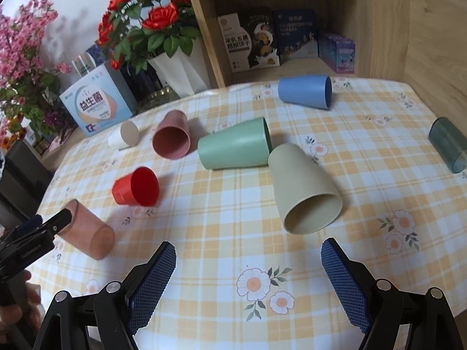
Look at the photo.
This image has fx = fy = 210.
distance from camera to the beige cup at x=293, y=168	0.23 m
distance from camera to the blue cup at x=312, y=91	0.35 m
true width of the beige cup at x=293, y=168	0.07 m
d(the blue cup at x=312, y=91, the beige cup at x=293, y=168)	0.22 m
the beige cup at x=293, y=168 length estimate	0.12 m
